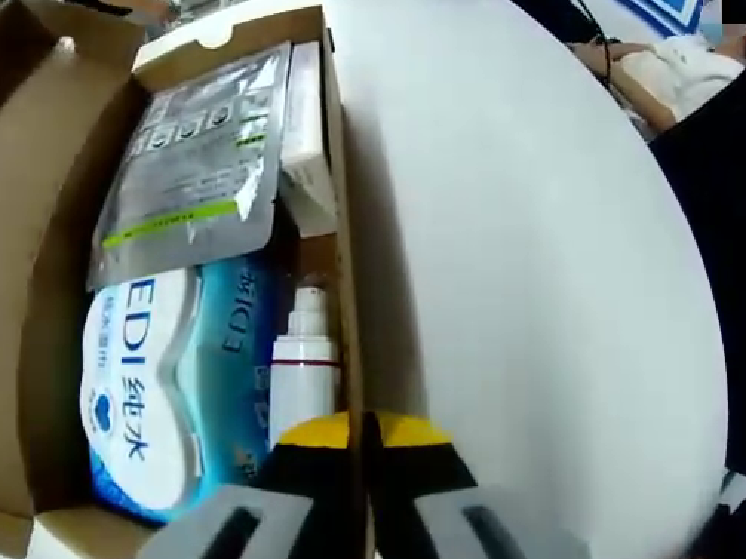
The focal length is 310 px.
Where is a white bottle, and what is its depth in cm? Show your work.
Pixel: (303, 380)
Edges: (272, 366), (337, 366)
Span in the image = 337 − 272 = 65 px
Real span ≈ 2.8 cm
Depth = focal length × real span ÷ span in the image = 310 × 2.8 ÷ 65 = 13.4 cm
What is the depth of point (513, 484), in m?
0.125
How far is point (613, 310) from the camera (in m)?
0.155
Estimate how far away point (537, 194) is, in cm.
19.3
